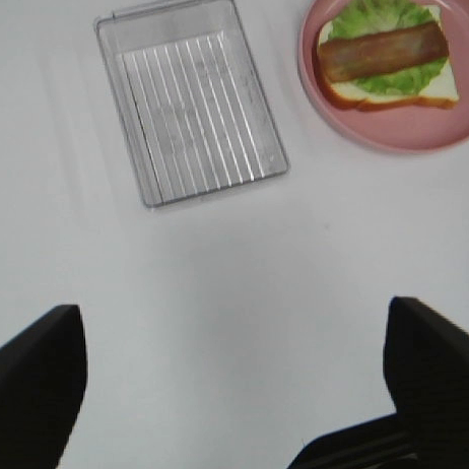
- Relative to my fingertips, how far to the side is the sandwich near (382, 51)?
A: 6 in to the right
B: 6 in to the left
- A: 6 in to the right
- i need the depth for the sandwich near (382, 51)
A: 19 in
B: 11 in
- A: 19 in
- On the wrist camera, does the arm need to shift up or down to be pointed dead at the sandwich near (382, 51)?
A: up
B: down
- A: up
